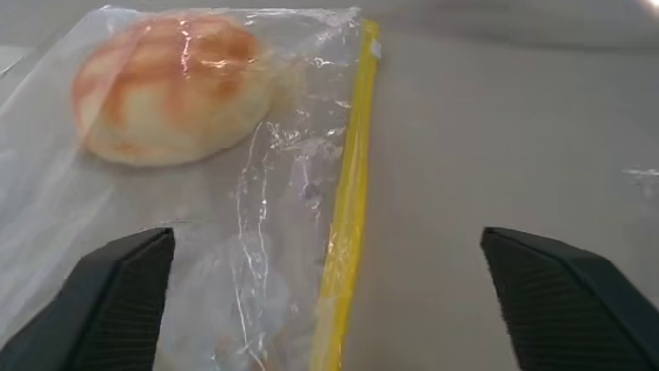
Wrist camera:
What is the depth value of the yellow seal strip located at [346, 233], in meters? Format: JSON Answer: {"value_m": 0.159}
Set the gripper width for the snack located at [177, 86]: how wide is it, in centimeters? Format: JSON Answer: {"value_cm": 10.1}
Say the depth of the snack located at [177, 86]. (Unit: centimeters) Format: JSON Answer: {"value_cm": 19.4}
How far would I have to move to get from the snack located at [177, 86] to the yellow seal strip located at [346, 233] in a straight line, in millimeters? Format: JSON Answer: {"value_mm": 96}
